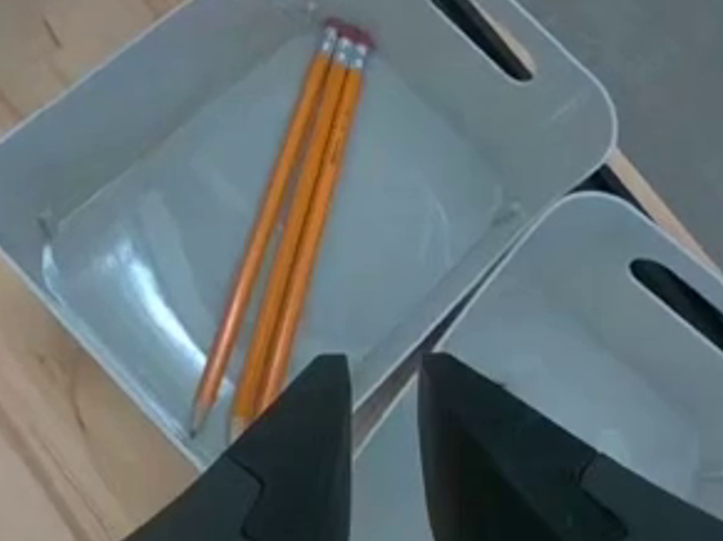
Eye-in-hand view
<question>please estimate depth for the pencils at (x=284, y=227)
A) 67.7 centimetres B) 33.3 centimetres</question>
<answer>B</answer>
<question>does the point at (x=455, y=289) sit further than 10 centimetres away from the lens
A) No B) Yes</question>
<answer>B</answer>
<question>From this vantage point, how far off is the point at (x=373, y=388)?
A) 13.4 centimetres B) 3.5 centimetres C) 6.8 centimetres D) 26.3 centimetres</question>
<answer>D</answer>
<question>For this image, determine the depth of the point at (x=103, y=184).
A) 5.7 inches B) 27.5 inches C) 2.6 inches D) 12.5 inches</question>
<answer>D</answer>
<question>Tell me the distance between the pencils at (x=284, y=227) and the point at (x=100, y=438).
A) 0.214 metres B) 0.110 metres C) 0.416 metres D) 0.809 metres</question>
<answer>B</answer>
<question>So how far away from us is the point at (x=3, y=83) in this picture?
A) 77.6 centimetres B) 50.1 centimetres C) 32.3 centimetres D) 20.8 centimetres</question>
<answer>C</answer>
